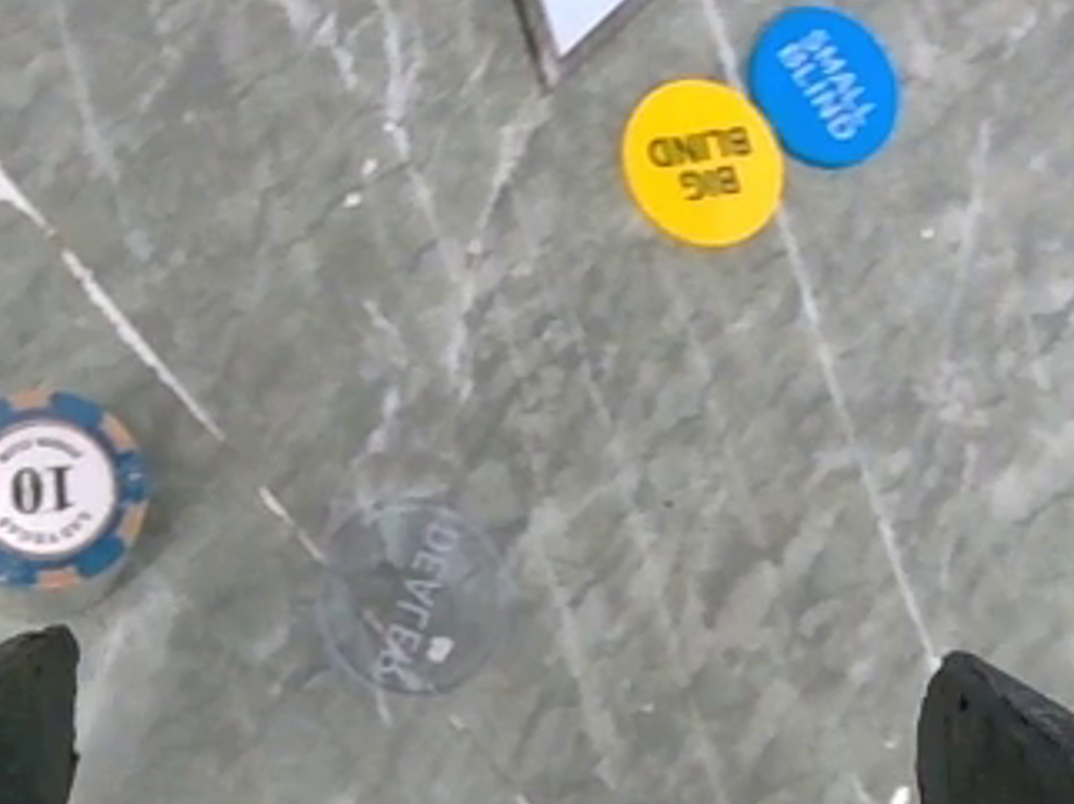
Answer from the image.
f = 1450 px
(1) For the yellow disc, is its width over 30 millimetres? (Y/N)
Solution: Y
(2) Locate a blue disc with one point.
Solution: (822, 85)
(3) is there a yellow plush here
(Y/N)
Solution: N
